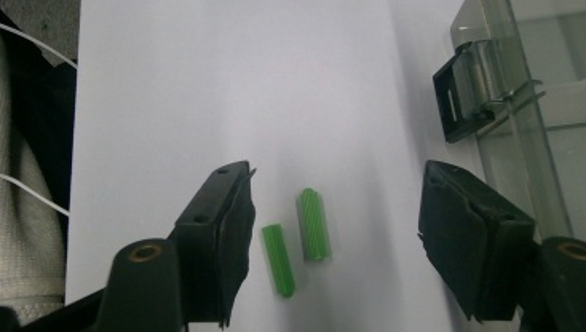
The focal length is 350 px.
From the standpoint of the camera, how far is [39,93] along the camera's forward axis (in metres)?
0.25

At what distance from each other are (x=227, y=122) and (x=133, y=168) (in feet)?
0.14

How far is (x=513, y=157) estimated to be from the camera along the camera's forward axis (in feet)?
0.41

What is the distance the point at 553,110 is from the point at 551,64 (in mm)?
40

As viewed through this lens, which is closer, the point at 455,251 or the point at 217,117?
the point at 455,251

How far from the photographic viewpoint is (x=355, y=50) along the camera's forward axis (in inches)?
5.60

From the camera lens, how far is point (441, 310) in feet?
0.39

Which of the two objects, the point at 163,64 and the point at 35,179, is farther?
the point at 35,179

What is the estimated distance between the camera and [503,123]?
0.10 metres

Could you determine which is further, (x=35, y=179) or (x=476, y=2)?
(x=35, y=179)

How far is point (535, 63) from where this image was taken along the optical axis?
13.3cm

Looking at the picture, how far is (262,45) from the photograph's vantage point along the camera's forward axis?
0.15 meters

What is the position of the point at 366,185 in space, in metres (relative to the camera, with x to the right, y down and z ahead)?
(0.028, 0.008, 0.130)

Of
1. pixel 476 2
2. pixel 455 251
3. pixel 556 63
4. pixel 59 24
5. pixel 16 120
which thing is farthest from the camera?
pixel 59 24

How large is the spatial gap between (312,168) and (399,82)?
5.0cm

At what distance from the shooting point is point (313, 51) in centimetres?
14.4

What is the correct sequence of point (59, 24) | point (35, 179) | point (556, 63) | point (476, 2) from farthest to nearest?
point (59, 24)
point (35, 179)
point (556, 63)
point (476, 2)

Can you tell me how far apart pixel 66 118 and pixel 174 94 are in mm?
145

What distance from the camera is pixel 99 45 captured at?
0.15 metres

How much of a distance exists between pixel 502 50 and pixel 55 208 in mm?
231

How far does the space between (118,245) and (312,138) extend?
84mm

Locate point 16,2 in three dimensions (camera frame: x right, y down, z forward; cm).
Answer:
(-79.3, -47.1, 102.0)

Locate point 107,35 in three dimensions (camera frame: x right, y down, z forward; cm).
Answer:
(-8.1, -5.7, 15.4)
